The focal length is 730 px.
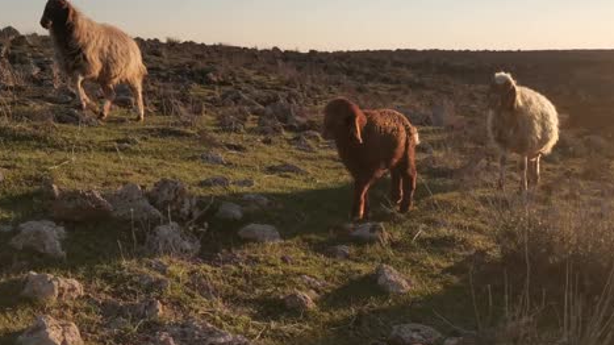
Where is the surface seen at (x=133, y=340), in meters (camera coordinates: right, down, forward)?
(-1.09, 1.05, 4.58)

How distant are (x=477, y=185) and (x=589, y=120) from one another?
14.8 m

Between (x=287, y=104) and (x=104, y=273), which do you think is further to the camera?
(x=287, y=104)

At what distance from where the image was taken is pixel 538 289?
257 inches

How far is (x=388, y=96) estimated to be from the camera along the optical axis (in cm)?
2311

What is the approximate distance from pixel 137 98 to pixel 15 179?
5.44 m

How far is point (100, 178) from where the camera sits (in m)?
7.84

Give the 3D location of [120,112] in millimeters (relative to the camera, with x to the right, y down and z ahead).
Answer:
(-3312, -1062, 12909)

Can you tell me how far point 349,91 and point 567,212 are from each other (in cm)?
1534

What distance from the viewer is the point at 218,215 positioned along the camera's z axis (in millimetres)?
7020

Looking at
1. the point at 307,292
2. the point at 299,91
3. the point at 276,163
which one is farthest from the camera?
the point at 299,91

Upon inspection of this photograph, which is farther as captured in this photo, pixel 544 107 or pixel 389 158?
pixel 544 107

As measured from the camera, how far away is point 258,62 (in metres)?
30.3

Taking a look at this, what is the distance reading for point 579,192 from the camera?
1062 cm

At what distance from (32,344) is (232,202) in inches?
142

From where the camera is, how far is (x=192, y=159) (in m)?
10.0

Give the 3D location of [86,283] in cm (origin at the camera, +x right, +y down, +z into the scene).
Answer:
(-159, 80, 524)

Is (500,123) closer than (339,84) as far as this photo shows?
Yes

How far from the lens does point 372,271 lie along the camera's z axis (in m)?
6.53

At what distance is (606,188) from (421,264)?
520 cm

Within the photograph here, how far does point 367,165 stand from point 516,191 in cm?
275

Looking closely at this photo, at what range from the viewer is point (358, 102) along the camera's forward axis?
785 inches

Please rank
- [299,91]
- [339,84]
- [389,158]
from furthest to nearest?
[339,84]
[299,91]
[389,158]
